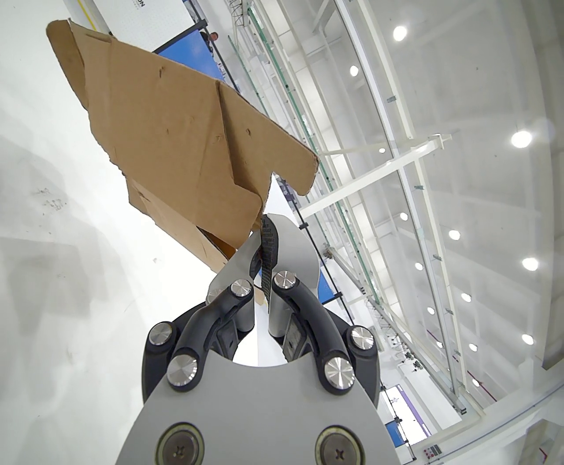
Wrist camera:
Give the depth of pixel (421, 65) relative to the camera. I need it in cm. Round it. 298cm
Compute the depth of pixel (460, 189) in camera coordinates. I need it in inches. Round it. 128in
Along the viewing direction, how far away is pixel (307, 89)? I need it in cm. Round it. 514cm
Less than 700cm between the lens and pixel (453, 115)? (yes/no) yes
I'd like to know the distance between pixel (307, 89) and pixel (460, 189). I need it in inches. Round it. 158in
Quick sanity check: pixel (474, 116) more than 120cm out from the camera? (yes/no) yes
